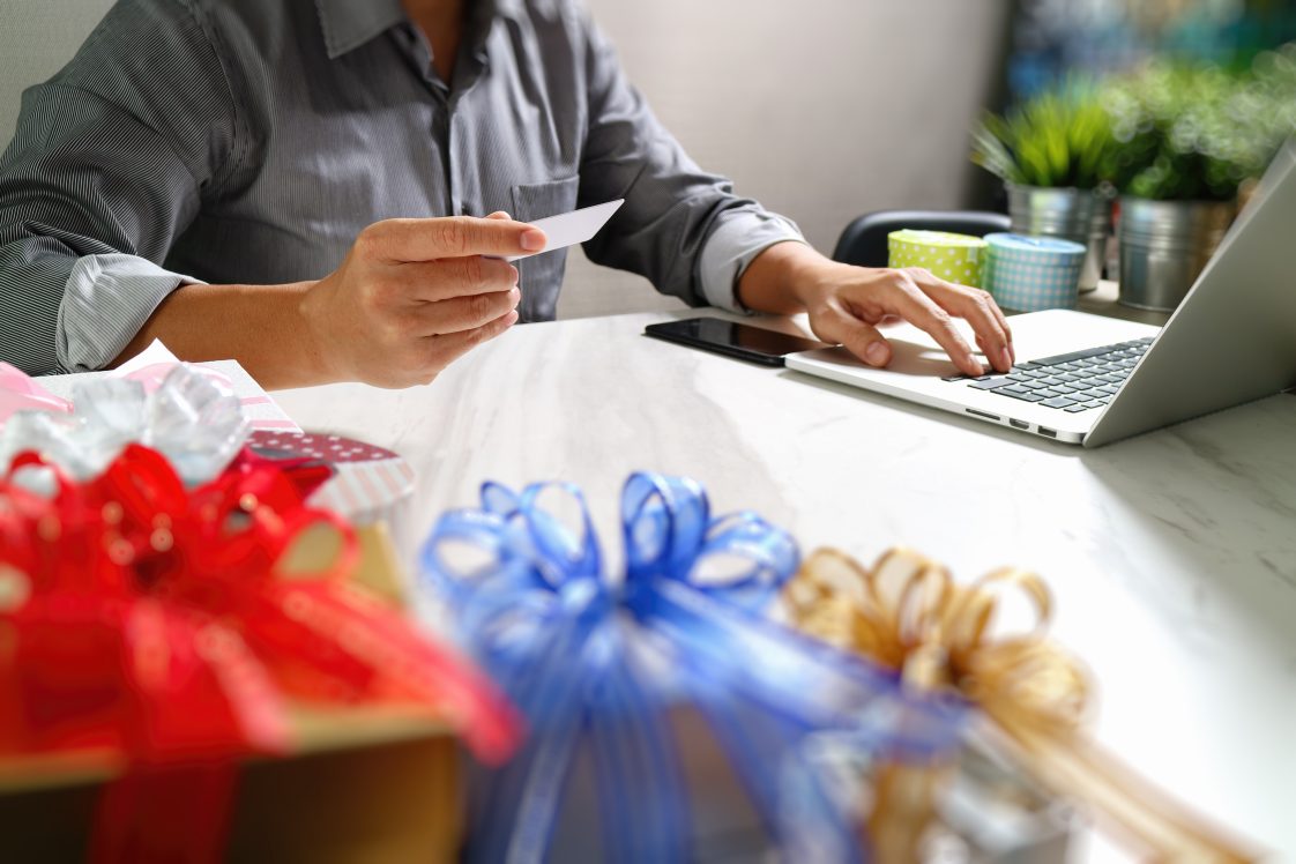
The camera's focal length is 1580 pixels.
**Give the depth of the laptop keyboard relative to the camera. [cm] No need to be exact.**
101 centimeters

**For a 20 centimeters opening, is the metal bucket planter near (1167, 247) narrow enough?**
Yes

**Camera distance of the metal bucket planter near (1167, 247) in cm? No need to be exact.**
132 centimeters

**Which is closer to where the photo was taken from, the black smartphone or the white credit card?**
The white credit card

